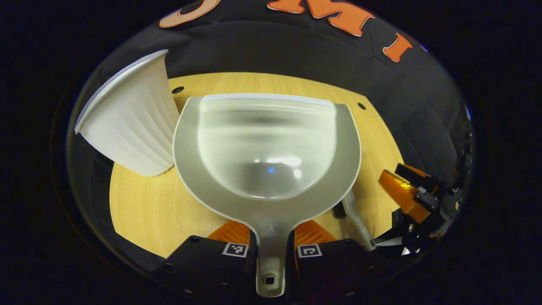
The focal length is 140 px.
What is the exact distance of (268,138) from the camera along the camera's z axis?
162 mm

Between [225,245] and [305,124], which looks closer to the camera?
[225,245]

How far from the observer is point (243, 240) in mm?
77

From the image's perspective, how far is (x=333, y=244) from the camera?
0.060 metres

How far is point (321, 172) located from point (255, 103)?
0.400ft

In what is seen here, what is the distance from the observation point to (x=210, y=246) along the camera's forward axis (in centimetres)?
5.8

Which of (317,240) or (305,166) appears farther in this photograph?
(305,166)

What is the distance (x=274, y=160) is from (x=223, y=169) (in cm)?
6.2

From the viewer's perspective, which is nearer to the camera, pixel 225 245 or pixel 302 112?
pixel 225 245

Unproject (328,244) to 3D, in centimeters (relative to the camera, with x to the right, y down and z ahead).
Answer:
(3.7, 6.4, 6.1)

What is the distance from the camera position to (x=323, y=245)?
0.061 meters

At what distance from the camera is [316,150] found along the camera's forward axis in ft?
0.528

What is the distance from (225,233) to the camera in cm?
8.3

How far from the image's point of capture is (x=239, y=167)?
155 mm

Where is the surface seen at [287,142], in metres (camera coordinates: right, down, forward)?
(0.021, -0.016, 0.163)

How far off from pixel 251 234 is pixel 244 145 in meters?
0.111

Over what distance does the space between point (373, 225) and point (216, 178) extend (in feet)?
1.083
